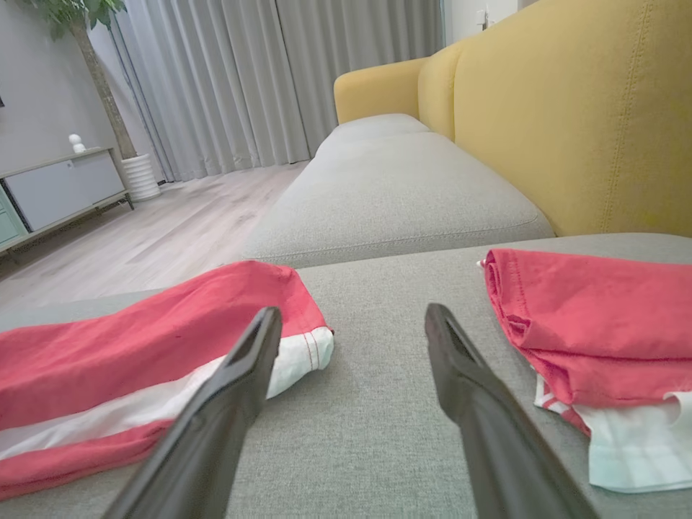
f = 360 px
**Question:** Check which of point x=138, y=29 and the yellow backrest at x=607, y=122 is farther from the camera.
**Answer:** Point x=138, y=29

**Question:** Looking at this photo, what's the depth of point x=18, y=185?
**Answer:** Roughly 1952 millimetres

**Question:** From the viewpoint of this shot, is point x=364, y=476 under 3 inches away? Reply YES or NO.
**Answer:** NO

